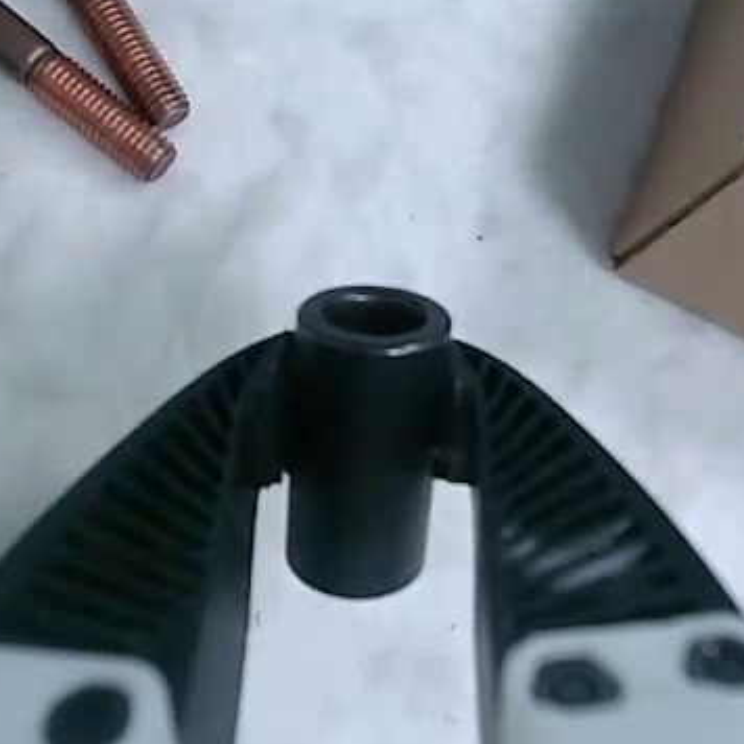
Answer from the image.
object length the sleeve ... 4 centimeters
